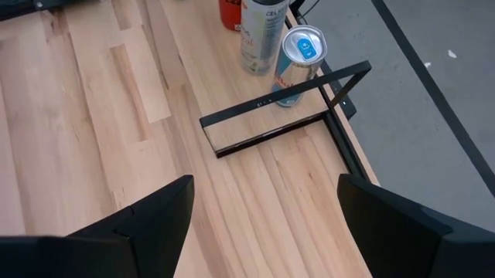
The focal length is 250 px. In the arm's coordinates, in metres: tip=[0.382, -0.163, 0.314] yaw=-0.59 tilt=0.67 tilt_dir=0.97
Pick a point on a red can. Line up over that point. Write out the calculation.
Red can: at (234, 23)
Spot straight below the gripper: (250, 210)
Offset right in the picture ≈ -0.026 m
Offset up in the picture ≈ 0.299 m
Picture right, in the arm's axes = (cos(yaw), sin(yaw)) = (cos(-0.59), sin(-0.59)) = (0.831, -0.556)
Picture up, in the arm's axes = (-sin(yaw), cos(yaw)) = (0.556, 0.831)
Move = offset right * picture right + offset up * picture up = -0.026 * (0.831, -0.556) + 0.299 * (0.556, 0.831) = (0.145, 0.263) m
Target = tip + move = (0.382, -0.163) + (0.145, 0.263) = (0.527, 0.100) m
Distance to move = sqrt(0.145^2 + 0.263^2) = 0.300 m
Lined up before moving (within 0.02 m)? 0.300 >= 0.02, so no
